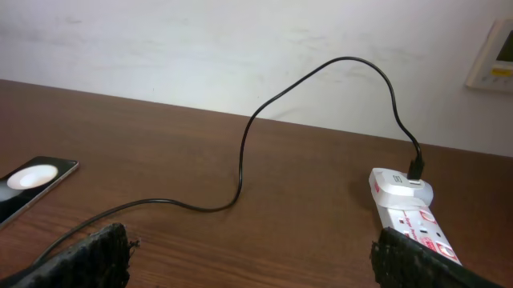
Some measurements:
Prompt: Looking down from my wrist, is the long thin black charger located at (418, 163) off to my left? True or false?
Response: false

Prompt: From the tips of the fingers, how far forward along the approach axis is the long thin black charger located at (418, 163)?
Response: 22.3 cm

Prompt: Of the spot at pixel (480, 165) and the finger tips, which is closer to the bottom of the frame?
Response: the finger tips

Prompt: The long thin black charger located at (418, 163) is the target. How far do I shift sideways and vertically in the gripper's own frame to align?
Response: right: 21.0 cm, down: 9.2 cm

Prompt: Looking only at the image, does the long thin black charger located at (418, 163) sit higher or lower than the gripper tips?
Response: higher

